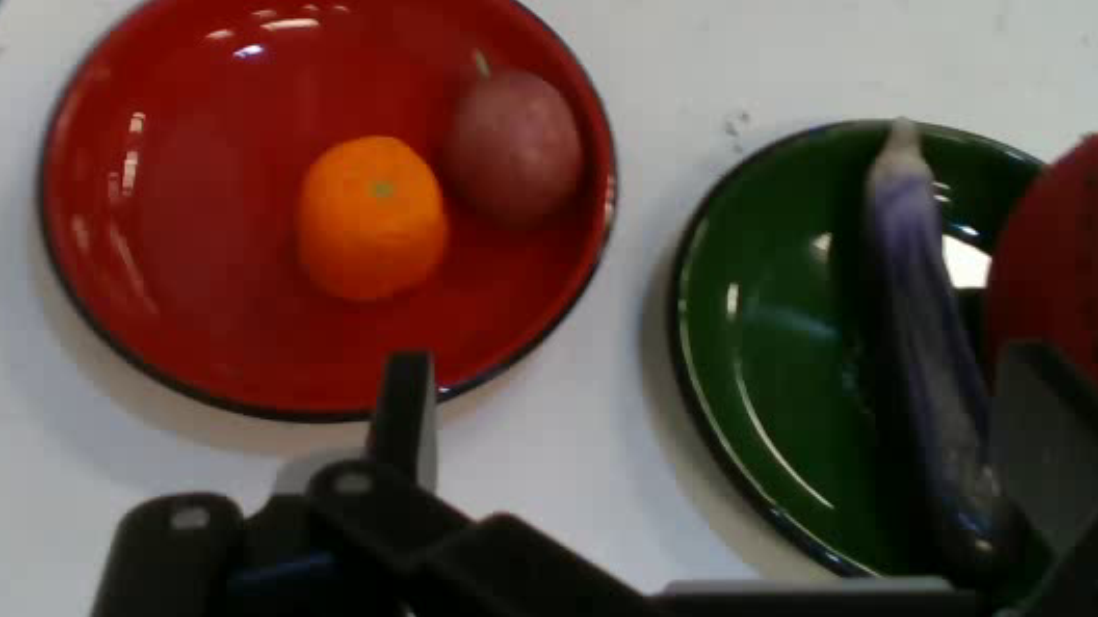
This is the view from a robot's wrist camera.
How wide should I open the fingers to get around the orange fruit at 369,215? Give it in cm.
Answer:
Around 6.2 cm
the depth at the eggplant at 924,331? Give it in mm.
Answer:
Around 514 mm
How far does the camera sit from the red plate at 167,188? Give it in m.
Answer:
Around 0.561 m
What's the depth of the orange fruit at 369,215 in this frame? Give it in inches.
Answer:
Around 19.8 in
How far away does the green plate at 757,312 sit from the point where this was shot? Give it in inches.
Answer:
Around 21.6 in
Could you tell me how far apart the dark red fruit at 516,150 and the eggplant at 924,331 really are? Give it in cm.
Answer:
Around 18.1 cm
